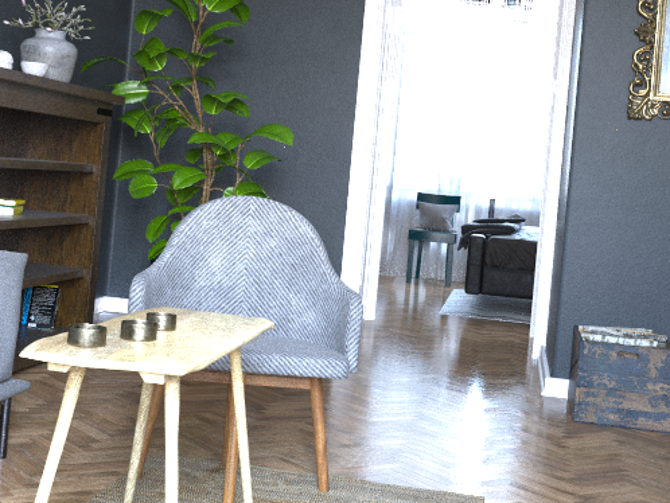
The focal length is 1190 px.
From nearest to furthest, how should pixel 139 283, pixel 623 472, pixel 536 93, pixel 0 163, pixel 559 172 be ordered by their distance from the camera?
pixel 139 283 < pixel 623 472 < pixel 0 163 < pixel 559 172 < pixel 536 93

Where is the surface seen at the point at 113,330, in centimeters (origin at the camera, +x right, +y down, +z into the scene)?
(-45, 16, 242)

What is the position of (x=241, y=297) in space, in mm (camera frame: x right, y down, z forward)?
(-279, 137, 3562)

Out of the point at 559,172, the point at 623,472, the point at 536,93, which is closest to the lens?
the point at 623,472

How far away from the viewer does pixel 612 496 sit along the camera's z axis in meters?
3.69

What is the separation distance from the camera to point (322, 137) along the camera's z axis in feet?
21.8

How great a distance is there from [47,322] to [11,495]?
7.57 feet

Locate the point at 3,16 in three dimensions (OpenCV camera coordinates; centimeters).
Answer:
(-146, -103, 514)

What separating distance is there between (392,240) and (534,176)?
144 centimetres

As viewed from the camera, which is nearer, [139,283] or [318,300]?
[139,283]

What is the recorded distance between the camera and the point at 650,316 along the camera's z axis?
17.5 ft

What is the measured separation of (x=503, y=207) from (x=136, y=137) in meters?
5.01

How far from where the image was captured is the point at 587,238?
17.6 ft

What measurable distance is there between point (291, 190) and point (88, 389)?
7.88 ft

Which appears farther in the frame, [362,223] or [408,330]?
[408,330]

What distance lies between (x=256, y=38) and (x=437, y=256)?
4801 millimetres

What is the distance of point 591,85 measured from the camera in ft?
17.4

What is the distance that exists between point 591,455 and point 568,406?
917mm

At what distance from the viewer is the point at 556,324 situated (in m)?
5.40

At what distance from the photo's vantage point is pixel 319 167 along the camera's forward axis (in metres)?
6.66

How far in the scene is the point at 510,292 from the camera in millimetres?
8260

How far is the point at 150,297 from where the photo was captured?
3.32 metres

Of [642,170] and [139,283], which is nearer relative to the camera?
[139,283]
